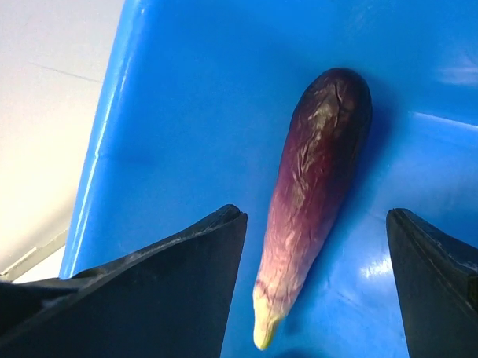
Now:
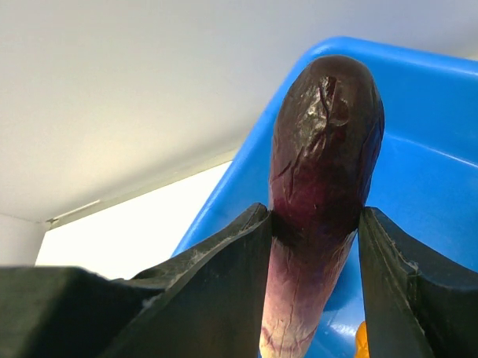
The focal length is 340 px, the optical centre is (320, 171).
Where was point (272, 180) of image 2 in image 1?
moved
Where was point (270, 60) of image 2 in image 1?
[116, 11]
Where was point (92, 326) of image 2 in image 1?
on the gripper
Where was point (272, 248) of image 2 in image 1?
moved
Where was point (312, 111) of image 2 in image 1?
moved
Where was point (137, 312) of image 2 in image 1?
on the gripper
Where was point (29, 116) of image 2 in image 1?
out of view
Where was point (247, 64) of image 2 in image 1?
[77, 31]
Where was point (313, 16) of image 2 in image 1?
out of view
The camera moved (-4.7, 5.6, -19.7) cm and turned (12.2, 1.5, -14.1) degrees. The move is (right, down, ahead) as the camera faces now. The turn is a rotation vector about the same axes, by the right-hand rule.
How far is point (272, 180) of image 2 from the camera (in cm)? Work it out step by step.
Match in image 1: it moved, so can't triangulate
Depth by eye ≈ 13.1 cm
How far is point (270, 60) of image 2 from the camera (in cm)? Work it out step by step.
Match in image 1: (116, 11)
Lens distortion: small
With the camera's turn undone = (116, 11) rotated by (-12.2, -1.5, 14.1) degrees = (156, 49)
Parallax in x = 156 − 270 = -114 px
Pixels from centre = 156 − 320 = -164 px
Depth = (focal length × move right − pixels from centre × move ahead) ÷ parallax = (340 × (-4.7) − (-164) × (-19.7)) ÷ (-114) = (-1598 − 3230.8) ÷ (-114) = -4828.8 ÷ (-114) = 42.4 cm
